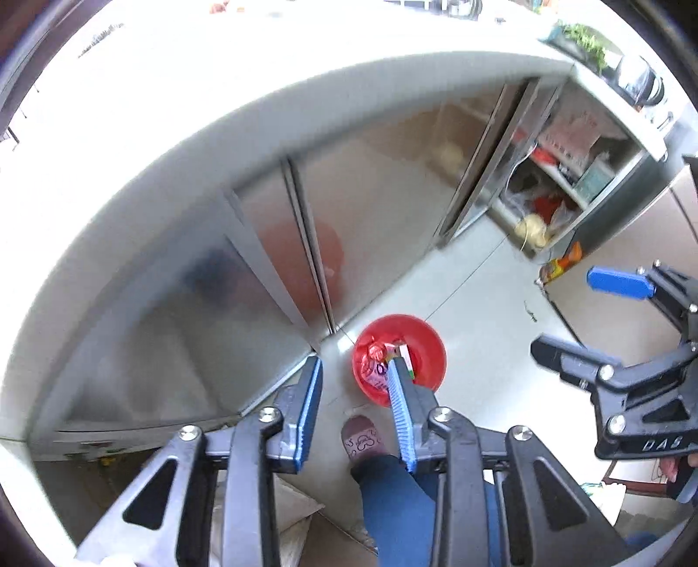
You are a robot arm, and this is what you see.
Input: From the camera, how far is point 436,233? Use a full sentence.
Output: Along the camera's viewing axis, point 436,233 is 28.0 inches out.
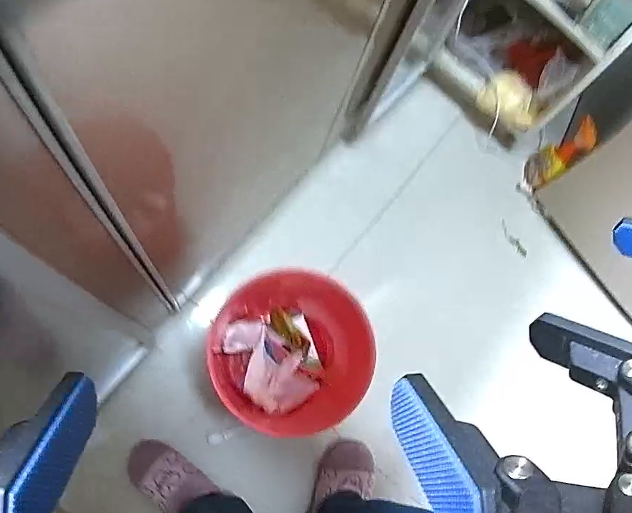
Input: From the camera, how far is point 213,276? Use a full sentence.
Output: Along the camera's viewing axis, point 213,276 is 29.3 inches out.
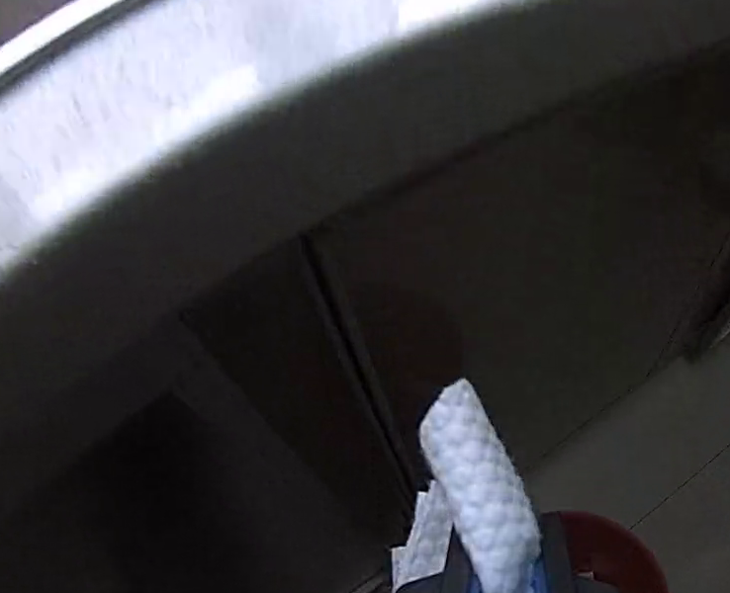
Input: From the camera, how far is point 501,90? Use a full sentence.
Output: Along the camera's viewing axis, point 501,90 is 6.2 inches out.
